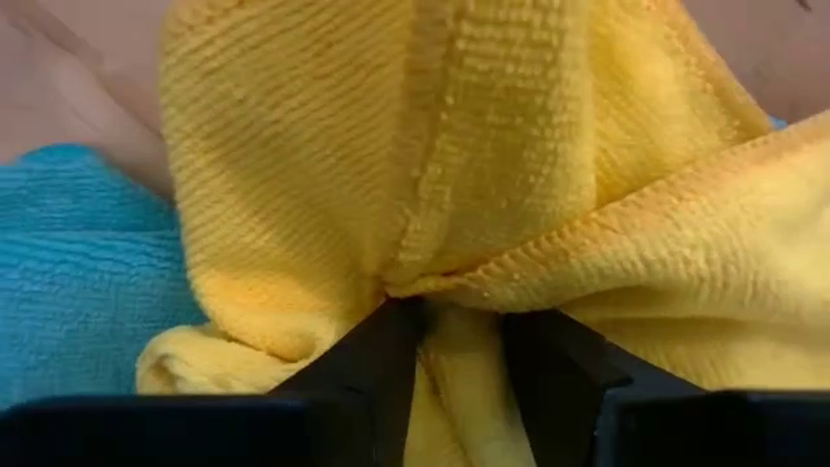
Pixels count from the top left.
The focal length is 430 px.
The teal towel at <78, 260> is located 9 centimeters from the end effector's fingertips.
